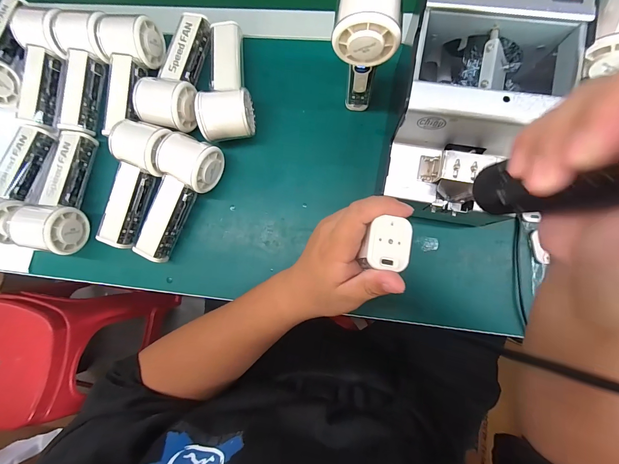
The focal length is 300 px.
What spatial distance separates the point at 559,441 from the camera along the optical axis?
0.222 metres

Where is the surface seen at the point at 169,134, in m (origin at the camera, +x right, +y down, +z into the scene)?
(-0.170, -0.118, 0.364)

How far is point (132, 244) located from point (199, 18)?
29.4 centimetres

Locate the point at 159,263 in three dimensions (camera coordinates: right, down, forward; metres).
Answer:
(-0.184, 0.038, 0.370)

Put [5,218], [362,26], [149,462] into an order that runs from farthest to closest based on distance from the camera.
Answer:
[5,218], [362,26], [149,462]

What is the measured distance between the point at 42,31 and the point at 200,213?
289 mm

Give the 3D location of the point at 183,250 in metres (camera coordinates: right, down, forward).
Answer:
(-0.160, 0.024, 0.381)

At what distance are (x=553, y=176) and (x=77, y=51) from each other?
507 millimetres

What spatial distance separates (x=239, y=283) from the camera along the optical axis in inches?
15.00

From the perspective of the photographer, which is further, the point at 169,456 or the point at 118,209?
the point at 118,209

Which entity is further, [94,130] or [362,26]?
[94,130]

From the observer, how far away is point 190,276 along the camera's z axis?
389 mm

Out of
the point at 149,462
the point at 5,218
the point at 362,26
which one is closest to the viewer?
the point at 149,462

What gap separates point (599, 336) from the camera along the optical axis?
0.163 meters

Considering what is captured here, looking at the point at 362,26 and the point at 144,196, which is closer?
the point at 362,26

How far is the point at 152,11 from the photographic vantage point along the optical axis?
375 millimetres

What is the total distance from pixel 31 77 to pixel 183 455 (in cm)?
47.7

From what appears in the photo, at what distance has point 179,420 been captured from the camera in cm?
24.4

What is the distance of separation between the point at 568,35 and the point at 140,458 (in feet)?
1.446

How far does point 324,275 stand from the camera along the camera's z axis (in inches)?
9.61

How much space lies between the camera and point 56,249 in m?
0.364

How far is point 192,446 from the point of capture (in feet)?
0.738

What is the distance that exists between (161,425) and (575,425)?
0.307 metres
